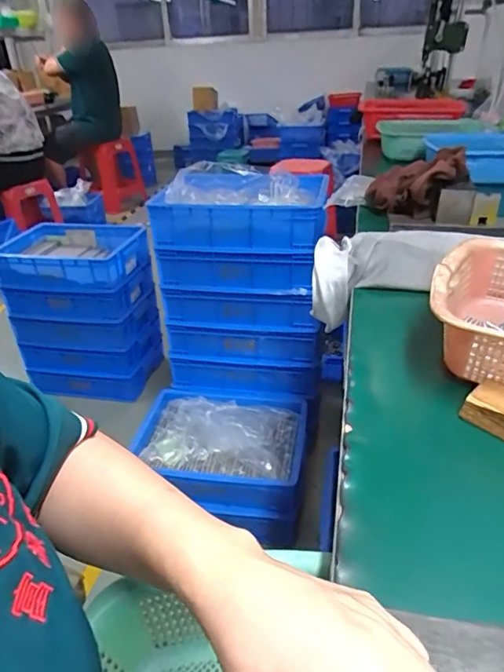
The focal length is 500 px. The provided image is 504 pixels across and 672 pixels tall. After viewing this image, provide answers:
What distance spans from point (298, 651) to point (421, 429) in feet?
0.813

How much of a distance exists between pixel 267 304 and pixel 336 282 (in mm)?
560

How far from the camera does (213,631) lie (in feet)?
0.733

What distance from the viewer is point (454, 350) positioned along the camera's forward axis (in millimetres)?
451

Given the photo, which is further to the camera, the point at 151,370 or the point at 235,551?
the point at 151,370

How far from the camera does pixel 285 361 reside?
51.19 inches

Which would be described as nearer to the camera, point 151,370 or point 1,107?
point 151,370

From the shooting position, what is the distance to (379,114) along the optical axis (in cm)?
145.7

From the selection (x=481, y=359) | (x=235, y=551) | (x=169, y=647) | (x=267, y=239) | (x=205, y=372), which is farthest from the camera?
(x=205, y=372)

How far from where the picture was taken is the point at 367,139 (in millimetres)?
1504

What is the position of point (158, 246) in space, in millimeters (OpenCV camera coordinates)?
(-220, -210, 1175)

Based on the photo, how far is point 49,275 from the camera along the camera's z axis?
143.4cm

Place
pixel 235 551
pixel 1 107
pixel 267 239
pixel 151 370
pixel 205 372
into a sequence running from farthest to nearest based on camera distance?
pixel 1 107 → pixel 151 370 → pixel 205 372 → pixel 267 239 → pixel 235 551

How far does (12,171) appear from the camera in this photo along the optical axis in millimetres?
2383

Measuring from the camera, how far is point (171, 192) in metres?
1.231

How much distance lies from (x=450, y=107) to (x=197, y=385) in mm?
1097

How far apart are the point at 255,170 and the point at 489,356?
0.957 m

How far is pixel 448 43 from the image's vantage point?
7.163 feet

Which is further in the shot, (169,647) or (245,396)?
(245,396)

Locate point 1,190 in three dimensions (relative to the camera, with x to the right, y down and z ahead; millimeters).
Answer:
(-1194, -695, 2374)

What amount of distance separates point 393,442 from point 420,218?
56.4 cm

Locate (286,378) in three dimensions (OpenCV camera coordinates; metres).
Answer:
(0.091, 0.114, 1.327)

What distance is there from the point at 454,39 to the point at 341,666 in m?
2.536
